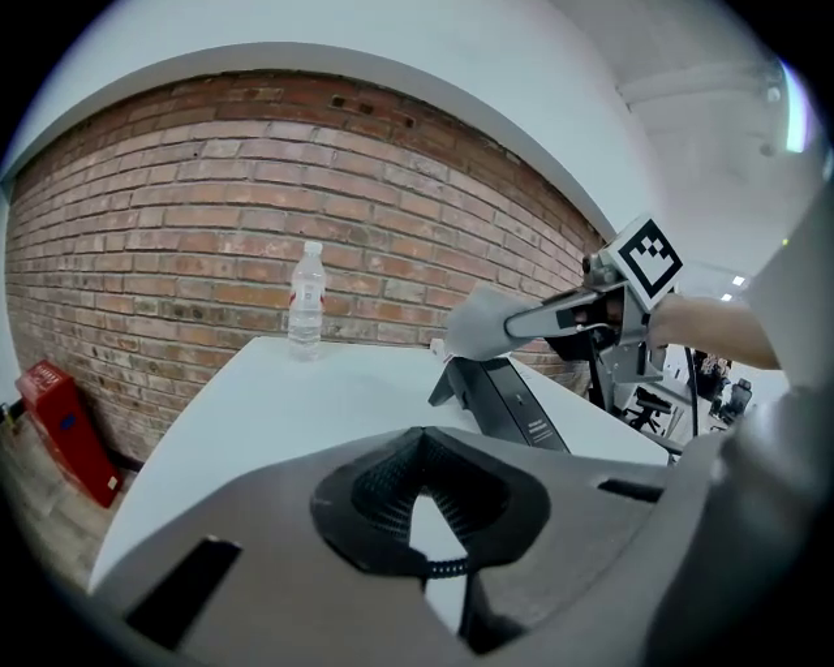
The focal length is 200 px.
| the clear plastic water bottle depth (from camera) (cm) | 31.3 |
